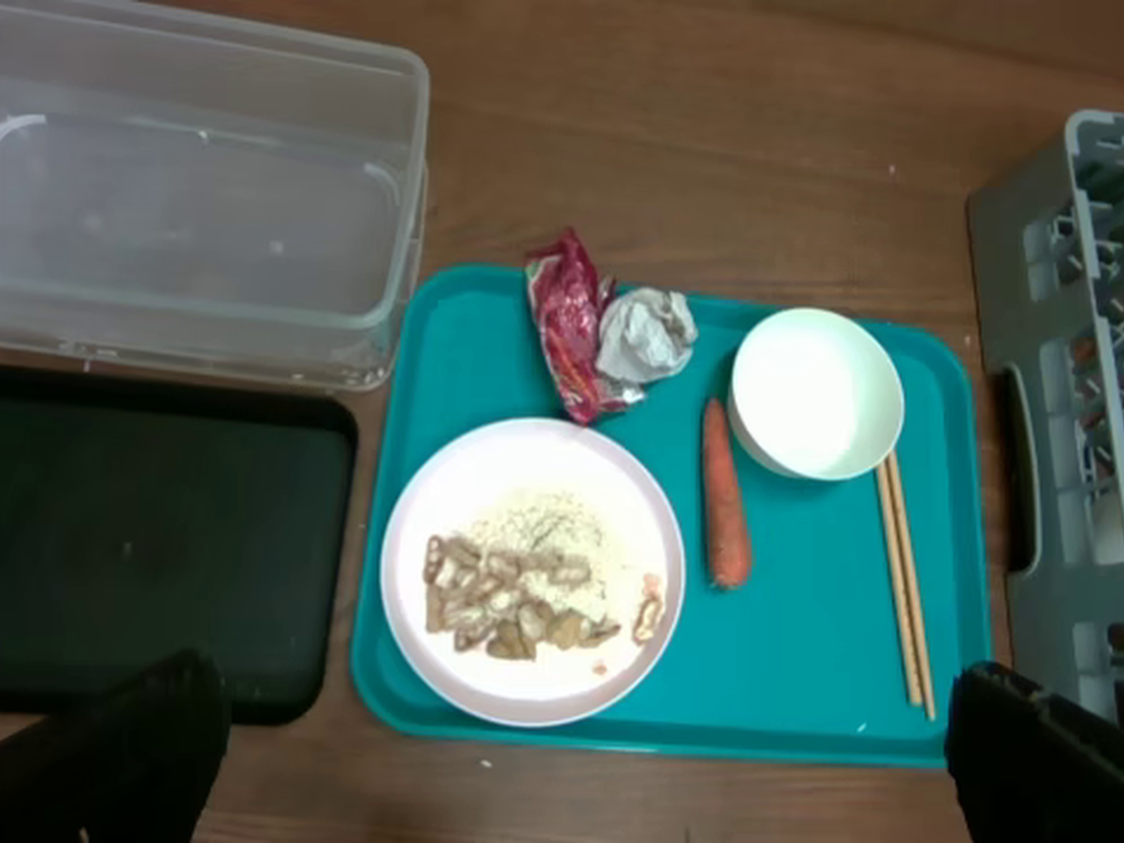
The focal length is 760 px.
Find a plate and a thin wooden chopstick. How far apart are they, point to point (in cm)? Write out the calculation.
Plate: at (528, 453), depth: about 49.2 cm
Thin wooden chopstick: at (881, 476), depth: about 54.1 cm
Gap in the image plane: about 24.8 cm
Depth gap = 54.1 - 49.2 = 4.9 cm
Straight-line distance = sqrt(gap in the image plane^2 + depth gap^2) = sqrt(24.8^2 + 4.9^2) = 25.3 cm
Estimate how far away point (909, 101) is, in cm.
65.3
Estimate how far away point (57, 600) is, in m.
0.439
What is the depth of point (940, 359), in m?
0.569
